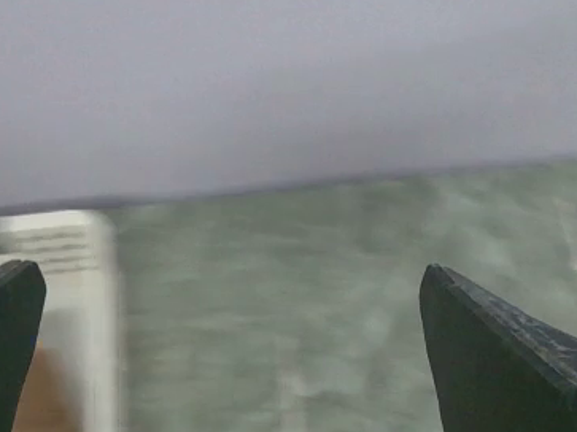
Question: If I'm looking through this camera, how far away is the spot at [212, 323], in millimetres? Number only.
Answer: 488

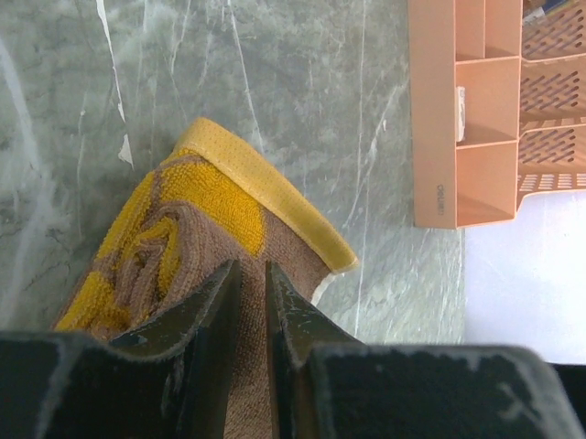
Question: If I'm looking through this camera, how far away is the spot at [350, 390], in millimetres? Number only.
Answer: 32

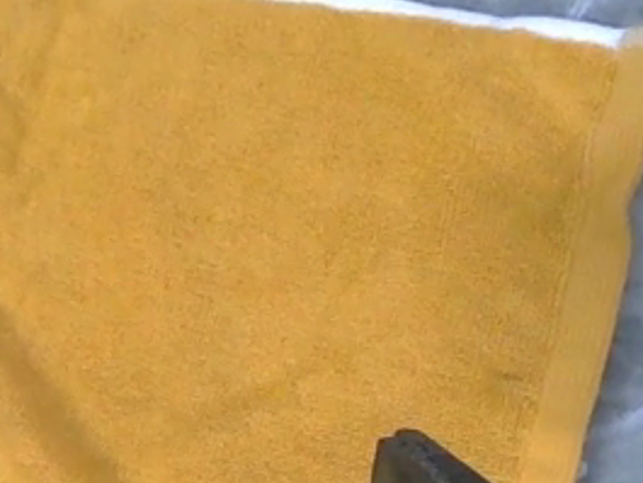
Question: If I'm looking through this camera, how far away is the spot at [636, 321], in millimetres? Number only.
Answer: 264

